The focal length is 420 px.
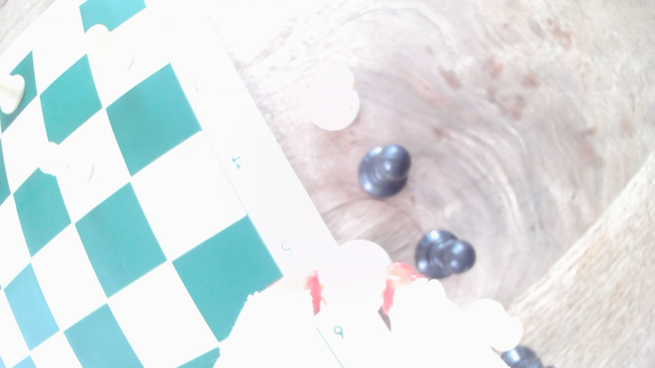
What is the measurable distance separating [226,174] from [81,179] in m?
0.07

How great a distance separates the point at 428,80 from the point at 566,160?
7.2 cm

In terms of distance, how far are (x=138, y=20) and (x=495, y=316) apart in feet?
0.65

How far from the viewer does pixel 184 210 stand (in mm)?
151

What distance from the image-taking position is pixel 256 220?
0.501ft

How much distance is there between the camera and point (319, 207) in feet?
0.51

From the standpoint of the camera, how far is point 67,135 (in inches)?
5.96

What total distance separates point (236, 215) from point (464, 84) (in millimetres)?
106

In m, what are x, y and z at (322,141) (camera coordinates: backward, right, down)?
(-0.159, -0.008, -0.019)

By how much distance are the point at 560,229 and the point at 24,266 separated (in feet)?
0.83

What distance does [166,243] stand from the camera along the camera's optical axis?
14.9 cm

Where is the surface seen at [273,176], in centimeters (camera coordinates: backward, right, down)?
(-15.5, -2.6, -0.6)

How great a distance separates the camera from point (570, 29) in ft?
0.57

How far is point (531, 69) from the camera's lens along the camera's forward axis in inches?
6.65

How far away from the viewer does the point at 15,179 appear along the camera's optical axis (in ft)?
0.48

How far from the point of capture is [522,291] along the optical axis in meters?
0.16

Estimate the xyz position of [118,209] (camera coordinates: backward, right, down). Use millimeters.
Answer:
(-149, -92, 7)

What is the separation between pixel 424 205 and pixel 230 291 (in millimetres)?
80
